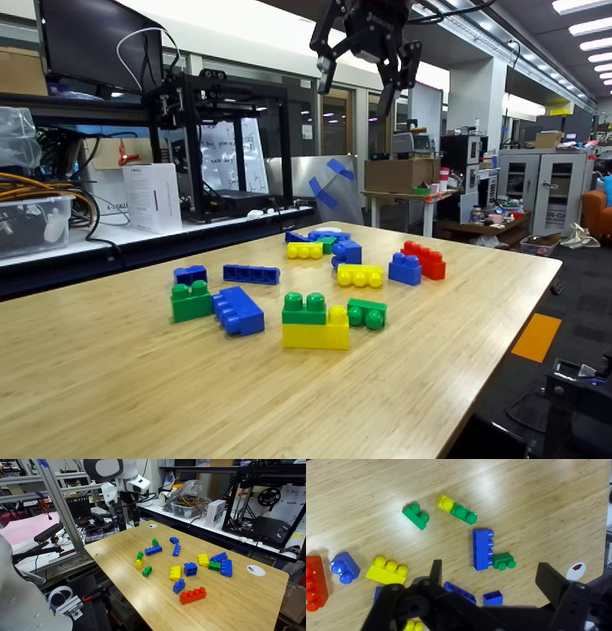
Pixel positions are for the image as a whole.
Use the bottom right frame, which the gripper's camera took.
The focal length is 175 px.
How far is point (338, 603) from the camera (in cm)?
49.5
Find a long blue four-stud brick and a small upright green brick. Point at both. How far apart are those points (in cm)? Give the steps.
Long blue four-stud brick: pixel (481, 549), depth ≈ 51.0 cm
Small upright green brick: pixel (503, 561), depth ≈ 52.9 cm
Gap across the image ≈ 7.7 cm
Depth gap = 52.9 - 51.0 = 1.9 cm
Total distance = √(gap across the image² + depth gap²) = √(7.7² + 1.9²) = 7.9 cm
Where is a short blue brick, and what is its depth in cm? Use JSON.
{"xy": [492, 599], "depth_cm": 61.7}
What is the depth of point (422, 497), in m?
0.44
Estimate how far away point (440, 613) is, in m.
0.09
